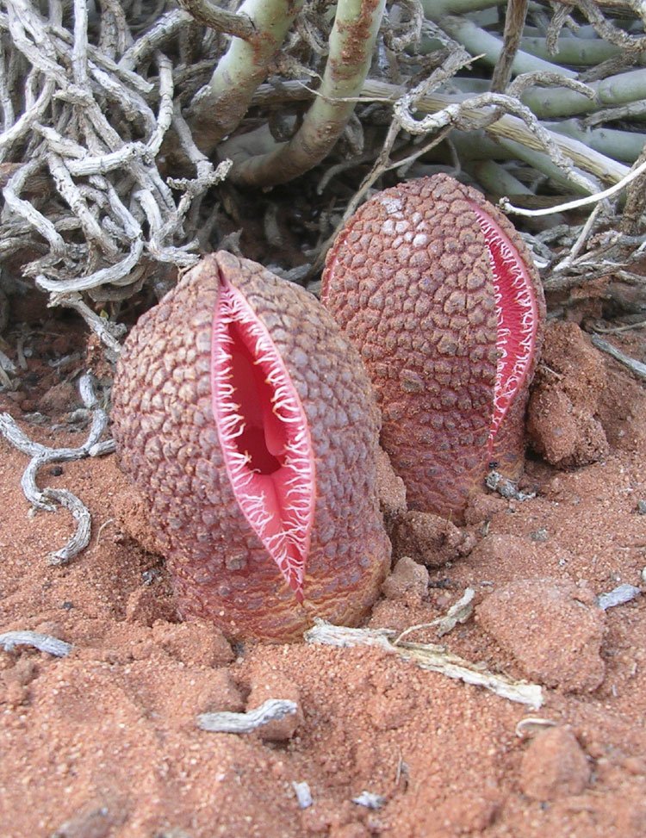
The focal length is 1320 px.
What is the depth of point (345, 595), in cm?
29.7
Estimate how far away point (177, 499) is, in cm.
27.6
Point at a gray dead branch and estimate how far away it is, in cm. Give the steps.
Pixel: (426, 660)
Endpoints: (314, 625), (542, 696)
Size in pixels = sqrt((542 - 314)^2 + (696 - 625)^2) = 239 px
True size: about 5.0 cm
Distance from the camera = focal length * true size / size in pixels = 1320 * 5.0 / 239 = 27.6 cm
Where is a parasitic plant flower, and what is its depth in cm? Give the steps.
Pixel: (254, 452)
Endpoints: (202, 263), (299, 631)
Size in pixels = sqrt((299 - 202)^2 + (631 - 263)^2) = 381 px
True size: about 8.1 cm
Distance from the camera = focal length * true size / size in pixels = 1320 * 8.1 / 381 = 28.1 cm
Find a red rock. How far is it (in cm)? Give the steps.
Pixel: (549, 630)
Endpoints: (495, 591), (604, 673)
Size in pixels = sqrt((604 - 495)^2 + (673 - 591)^2) = 136 px
True size: about 2.9 cm
Distance from the camera = focal length * true size / size in pixels = 1320 * 2.9 / 136 = 28.1 cm
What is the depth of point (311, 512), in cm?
28.0
